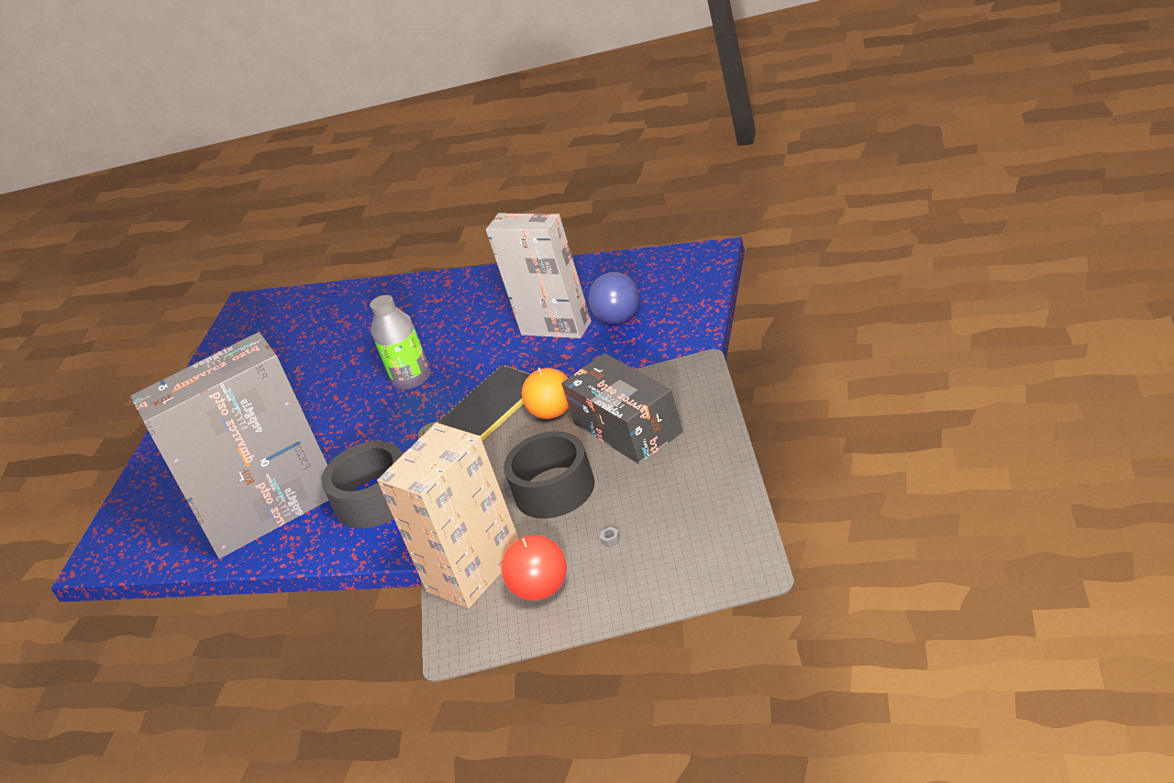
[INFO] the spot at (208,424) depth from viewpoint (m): 1.7
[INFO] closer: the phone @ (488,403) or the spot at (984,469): phone @ (488,403)
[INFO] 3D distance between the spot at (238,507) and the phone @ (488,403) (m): 0.3
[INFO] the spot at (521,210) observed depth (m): 3.5
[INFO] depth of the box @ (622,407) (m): 1.7
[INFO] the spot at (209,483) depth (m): 1.7
